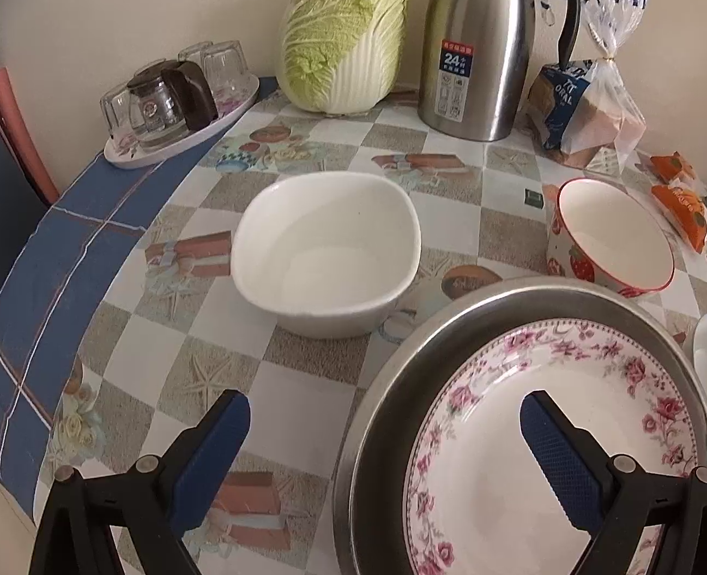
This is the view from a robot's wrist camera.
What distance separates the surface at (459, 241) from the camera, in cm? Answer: 26.4 cm
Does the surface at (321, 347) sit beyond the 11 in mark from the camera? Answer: no
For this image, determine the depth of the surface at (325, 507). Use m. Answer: 0.163 m
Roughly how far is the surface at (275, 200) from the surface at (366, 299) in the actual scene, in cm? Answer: 9.4 cm
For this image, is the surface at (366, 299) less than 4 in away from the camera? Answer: no
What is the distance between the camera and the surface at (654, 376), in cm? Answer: 13.3 cm
